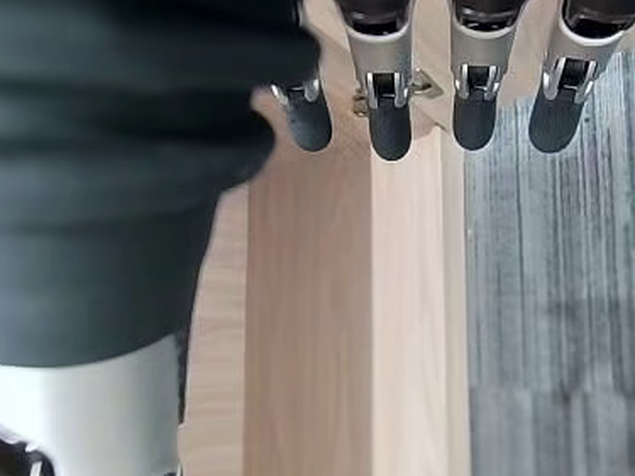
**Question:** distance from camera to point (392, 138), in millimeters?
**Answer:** 173 millimeters

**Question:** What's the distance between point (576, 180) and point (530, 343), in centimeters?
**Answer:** 20.6 centimeters

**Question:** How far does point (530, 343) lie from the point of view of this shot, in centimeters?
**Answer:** 63.9 centimeters

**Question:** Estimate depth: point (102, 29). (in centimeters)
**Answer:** 4.7 centimeters

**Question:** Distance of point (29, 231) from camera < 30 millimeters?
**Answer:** no

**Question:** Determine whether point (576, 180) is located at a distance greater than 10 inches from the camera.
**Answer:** yes

